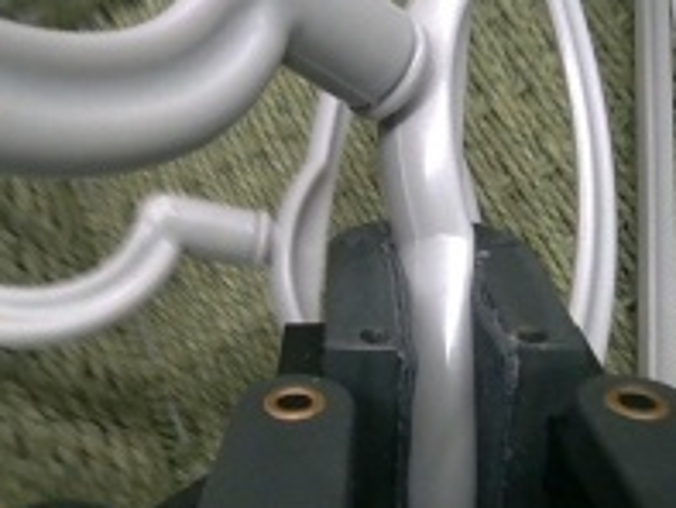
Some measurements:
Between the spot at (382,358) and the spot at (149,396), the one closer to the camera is the spot at (382,358).
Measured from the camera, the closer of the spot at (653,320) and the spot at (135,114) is the spot at (135,114).
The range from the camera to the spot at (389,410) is 80 mm.
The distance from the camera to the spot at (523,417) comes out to 79 mm.
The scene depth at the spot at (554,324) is 82 mm.
